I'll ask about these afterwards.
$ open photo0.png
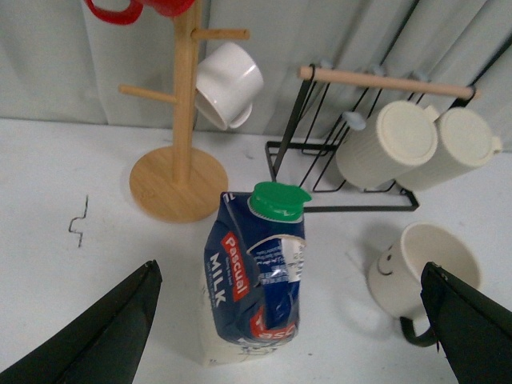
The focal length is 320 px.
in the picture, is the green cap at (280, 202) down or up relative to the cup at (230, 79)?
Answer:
down
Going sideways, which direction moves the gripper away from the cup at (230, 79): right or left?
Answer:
right
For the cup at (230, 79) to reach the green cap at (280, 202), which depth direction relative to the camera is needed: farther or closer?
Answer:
closer
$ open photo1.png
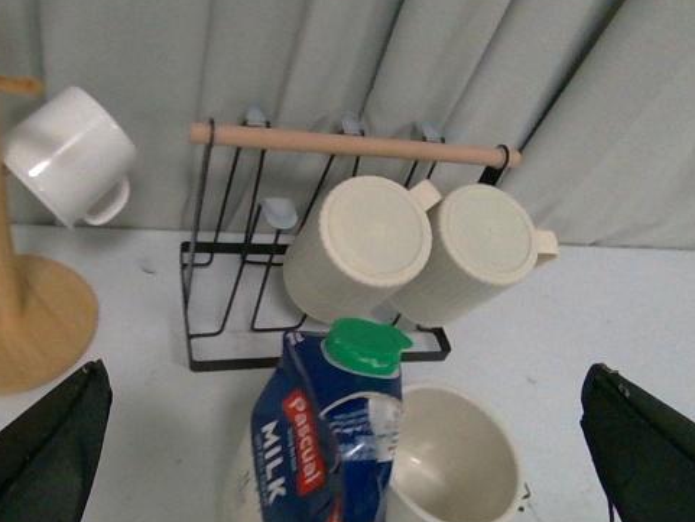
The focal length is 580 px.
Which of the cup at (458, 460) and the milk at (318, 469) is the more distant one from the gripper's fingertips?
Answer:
cup
